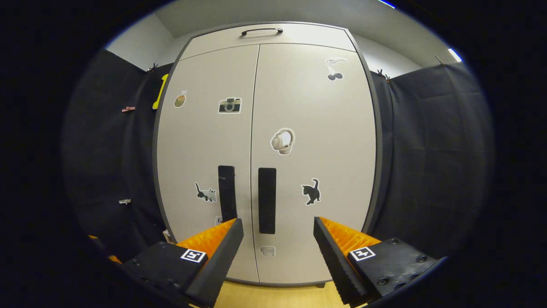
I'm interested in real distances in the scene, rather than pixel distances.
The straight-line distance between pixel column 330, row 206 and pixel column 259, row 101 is 274 millimeters.
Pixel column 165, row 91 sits 277 millimeters from the camera.
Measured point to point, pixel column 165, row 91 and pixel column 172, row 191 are 297 millimeters apart.
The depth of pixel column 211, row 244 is 88 millimeters.
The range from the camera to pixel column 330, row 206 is 262 millimeters.
